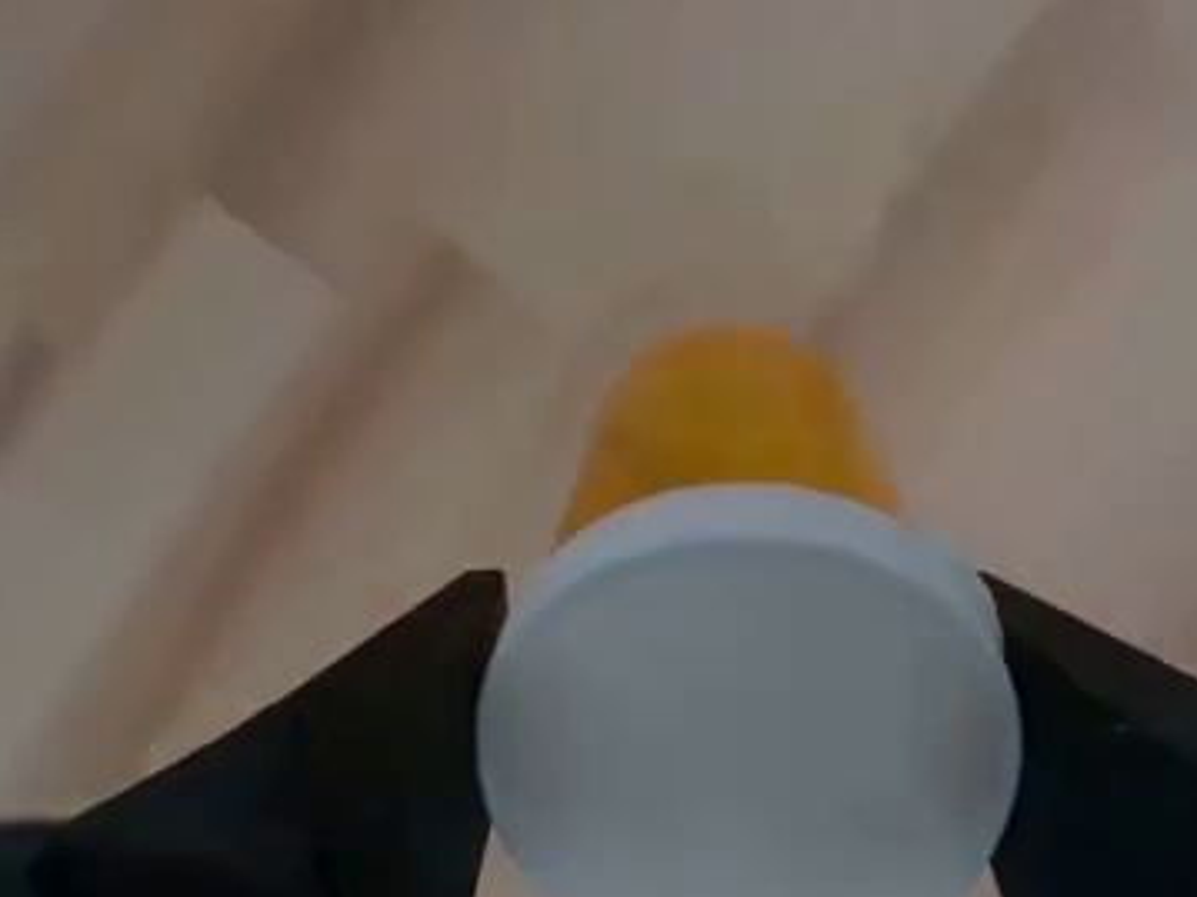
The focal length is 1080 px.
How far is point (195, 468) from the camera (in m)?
0.261
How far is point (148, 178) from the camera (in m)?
0.248
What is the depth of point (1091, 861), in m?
0.077
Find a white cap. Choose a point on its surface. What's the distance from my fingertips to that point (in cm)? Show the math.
Where the fingertips would meet: pixel (737, 636), depth: about 11.0 cm
White cap: pixel (751, 738), depth: about 8.8 cm
Forward = object depth - fingertip depth = 8.8 - 11.0 = -2.2 cm
Right of the fingertips: about -0.1 cm
Down from the fingertips: about 0.5 cm
Total distance = sqrt(forward^2 + right^2 + down^2) = sqrt((-2.2)^2 + (-0.1)^2 + 0.5^2) = 2.3 cm
